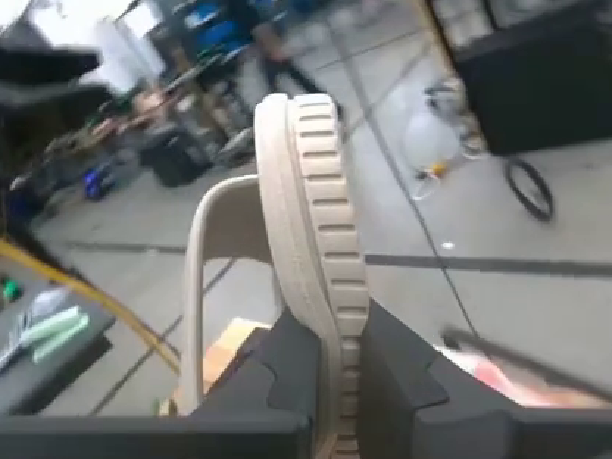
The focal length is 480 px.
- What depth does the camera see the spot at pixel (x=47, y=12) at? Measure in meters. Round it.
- 4.61 meters or so.
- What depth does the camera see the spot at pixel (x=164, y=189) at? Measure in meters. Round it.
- 5.41 meters or so.
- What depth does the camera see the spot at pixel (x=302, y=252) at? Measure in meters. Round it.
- 0.09 meters or so.
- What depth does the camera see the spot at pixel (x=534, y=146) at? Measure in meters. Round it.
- 2.33 meters or so.
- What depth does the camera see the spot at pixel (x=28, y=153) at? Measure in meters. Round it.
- 0.30 meters or so.
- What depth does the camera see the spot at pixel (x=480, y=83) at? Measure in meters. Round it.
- 2.24 meters or so.
